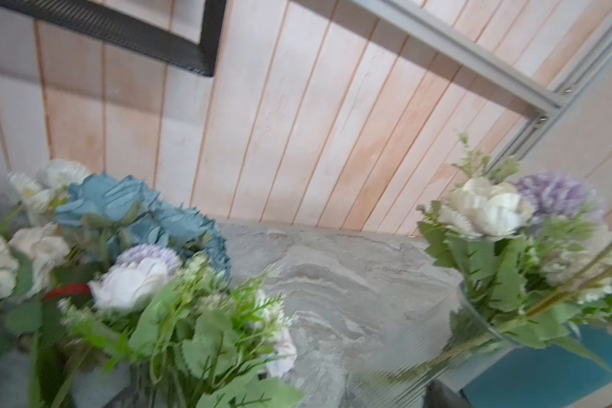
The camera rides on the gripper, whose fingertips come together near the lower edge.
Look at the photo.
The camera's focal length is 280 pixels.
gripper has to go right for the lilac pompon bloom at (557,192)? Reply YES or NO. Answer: YES
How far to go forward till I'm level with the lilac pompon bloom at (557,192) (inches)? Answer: Something like 5.7 inches.
